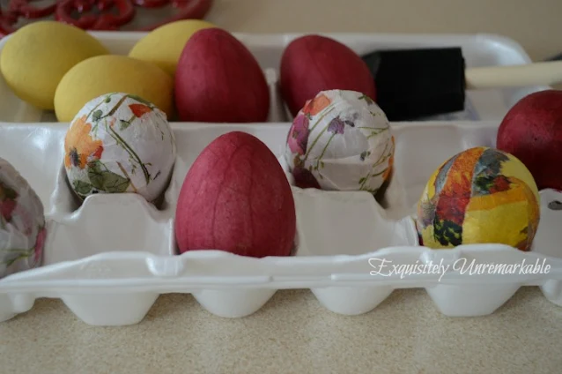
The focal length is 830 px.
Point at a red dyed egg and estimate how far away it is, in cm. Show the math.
Location: (236, 200)
Endpoints: (214, 140), (257, 257)
Size in pixels = sqrt((257 - 214)**2 + (257 - 140)**2) = 125 px
Real size ~ 4.5 cm
Distance = focal length * real size / size in pixels = 830 * 4.5 / 125 = 29.9 cm
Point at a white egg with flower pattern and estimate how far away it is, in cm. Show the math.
Location: (119, 147)
Endpoints: (64, 146), (175, 149)
Size in pixels = sqrt((175 - 64)**2 + (149 - 146)**2) = 111 px
Real size ~ 4.4 cm
Distance = focal length * real size / size in pixels = 830 * 4.4 / 111 = 32.9 cm
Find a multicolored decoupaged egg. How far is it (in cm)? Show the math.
Location: (479, 202)
Endpoints: (417, 211), (538, 194)
Size in pixels = sqrt((538 - 417)**2 + (211 - 194)**2) = 122 px
Real size ~ 4.4 cm
Distance = focal length * real size / size in pixels = 830 * 4.4 / 122 = 29.9 cm
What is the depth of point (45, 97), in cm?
39.9
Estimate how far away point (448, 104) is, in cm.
41.6
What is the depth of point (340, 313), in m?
0.312
